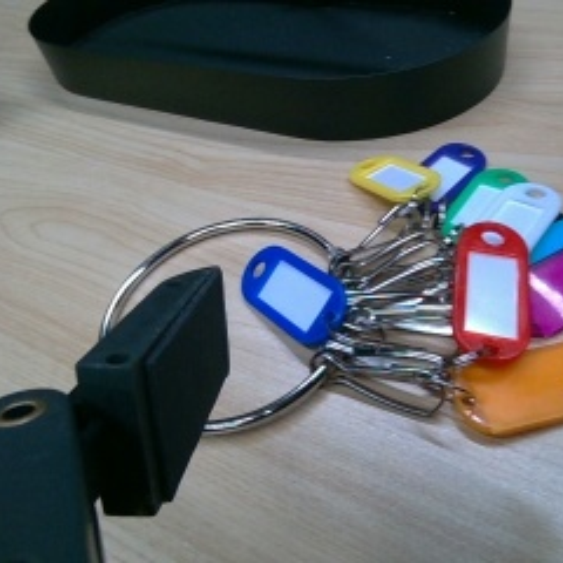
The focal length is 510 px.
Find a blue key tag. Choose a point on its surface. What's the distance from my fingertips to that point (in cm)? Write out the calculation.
Where the fingertips would meet: pixel (397, 320), depth ≈ 11.2 cm
Blue key tag: pixel (292, 292), depth ≈ 15.7 cm
Ahead = object depth - fingertip depth = 15.7 - 11.2 = 4.5 cm
Right of the fingertips ≈ -2.9 cm
Down from the fingertips ≈ -0.5 cm
Total distance = sqrt(ahead^2 + right^2 + down^2) = sqrt(4.5^2 + (-2.9)^2 + (-0.5)^2) = 5.4 cm
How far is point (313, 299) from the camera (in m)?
0.151
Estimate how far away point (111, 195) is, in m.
0.220
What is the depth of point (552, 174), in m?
0.199
